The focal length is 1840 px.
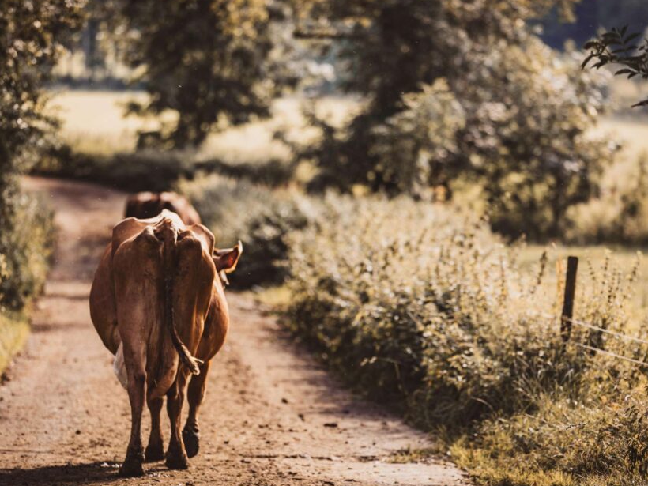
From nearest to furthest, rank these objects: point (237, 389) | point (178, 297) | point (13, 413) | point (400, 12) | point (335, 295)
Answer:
1. point (178, 297)
2. point (13, 413)
3. point (237, 389)
4. point (335, 295)
5. point (400, 12)

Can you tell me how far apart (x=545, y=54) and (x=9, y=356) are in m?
35.5

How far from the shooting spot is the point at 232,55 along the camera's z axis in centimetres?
6800

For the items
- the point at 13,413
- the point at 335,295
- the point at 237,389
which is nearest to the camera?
the point at 13,413

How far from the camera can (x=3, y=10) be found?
23876mm

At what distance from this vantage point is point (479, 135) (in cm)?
5290

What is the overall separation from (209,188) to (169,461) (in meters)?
41.3

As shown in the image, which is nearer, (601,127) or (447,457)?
(447,457)

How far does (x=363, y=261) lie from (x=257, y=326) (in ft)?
19.5

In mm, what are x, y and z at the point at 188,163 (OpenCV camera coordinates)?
(-5305, -3124, 72044)

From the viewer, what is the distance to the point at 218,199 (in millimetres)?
53457

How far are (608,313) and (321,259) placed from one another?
12.3m

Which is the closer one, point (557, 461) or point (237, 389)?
point (557, 461)

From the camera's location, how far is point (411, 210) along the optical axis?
37.0 meters

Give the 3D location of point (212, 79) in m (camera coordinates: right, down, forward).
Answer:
(-4.50, -6.63, 74.55)

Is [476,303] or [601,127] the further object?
[601,127]

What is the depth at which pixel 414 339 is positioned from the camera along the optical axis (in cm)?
2211

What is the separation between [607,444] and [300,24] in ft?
179

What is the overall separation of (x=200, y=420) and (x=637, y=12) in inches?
1992

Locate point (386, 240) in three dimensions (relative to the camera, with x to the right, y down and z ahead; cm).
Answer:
(93, -4, 2760)

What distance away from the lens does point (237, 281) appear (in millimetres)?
41958

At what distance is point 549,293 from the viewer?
71.0ft

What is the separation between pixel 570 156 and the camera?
54633 mm
